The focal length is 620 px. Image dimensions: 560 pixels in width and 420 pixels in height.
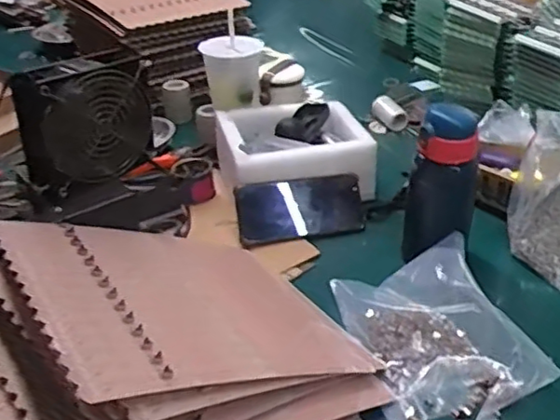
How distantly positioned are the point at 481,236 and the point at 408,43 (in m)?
0.630

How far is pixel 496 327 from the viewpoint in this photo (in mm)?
612

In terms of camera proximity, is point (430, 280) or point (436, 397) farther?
point (430, 280)

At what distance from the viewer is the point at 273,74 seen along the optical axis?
37.75 inches

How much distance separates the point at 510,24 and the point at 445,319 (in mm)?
541

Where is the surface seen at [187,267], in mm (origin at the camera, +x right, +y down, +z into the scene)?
(-98, 63, 718)

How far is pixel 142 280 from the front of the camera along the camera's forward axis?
68.9 cm

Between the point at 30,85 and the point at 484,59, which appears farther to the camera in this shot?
the point at 484,59

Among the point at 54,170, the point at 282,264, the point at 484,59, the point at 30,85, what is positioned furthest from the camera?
the point at 484,59

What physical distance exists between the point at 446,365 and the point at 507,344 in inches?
2.56

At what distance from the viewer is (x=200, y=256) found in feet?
2.379

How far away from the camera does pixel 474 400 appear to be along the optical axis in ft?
1.925

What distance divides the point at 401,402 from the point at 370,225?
28.2 cm

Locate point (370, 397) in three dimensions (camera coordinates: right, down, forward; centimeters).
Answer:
(8.7, 17.6, 59.0)

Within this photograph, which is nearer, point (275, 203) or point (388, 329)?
point (388, 329)

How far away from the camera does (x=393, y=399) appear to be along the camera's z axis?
60.0cm

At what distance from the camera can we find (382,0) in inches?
51.84

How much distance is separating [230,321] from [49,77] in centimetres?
32.1

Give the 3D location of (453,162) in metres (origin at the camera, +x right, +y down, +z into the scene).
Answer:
(0.194, -0.053, 0.669)

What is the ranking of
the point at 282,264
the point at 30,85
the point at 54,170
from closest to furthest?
the point at 30,85, the point at 54,170, the point at 282,264

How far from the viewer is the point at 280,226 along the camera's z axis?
0.797 meters

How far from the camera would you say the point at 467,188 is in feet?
2.246

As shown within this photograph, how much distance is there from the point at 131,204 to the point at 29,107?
0.437 feet
